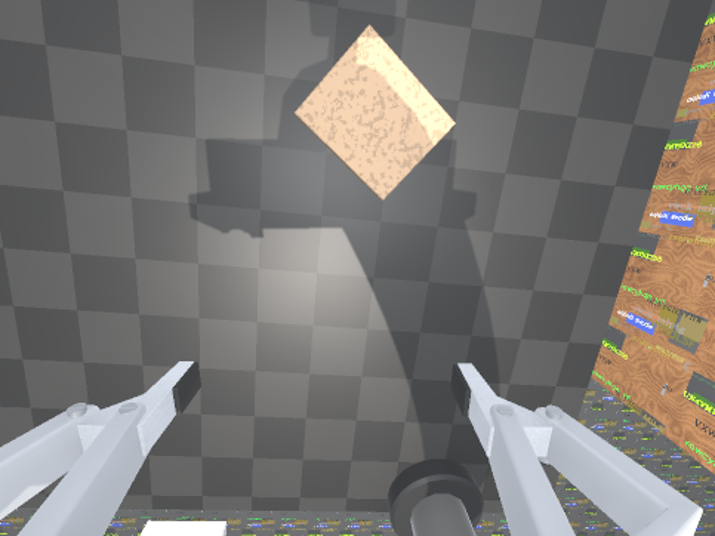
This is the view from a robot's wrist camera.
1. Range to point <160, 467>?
Approx. 300mm.
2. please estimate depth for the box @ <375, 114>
Approx. 212mm.
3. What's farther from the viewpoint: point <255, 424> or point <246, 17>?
Point <255, 424>.
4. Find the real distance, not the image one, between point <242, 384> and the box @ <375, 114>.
Approx. 236mm.
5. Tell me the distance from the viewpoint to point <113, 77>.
Approx. 216mm.
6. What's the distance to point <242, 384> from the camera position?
Approx. 283mm.
